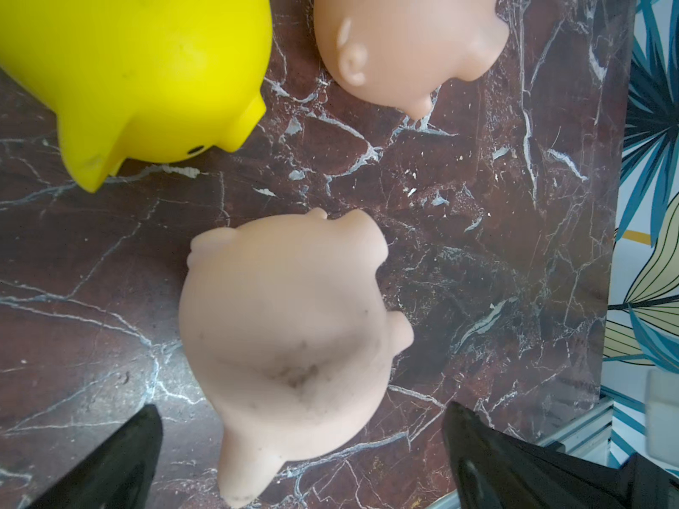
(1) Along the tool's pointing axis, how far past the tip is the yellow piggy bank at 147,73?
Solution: 40 mm.
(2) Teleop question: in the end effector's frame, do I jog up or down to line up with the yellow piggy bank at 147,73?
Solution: Up.
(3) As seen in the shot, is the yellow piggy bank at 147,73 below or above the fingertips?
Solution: Above.
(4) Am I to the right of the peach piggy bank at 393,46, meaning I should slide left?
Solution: Nope.
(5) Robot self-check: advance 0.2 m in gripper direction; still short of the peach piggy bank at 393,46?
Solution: Nope.
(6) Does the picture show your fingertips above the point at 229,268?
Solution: Nope.
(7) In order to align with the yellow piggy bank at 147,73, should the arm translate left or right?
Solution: Left.
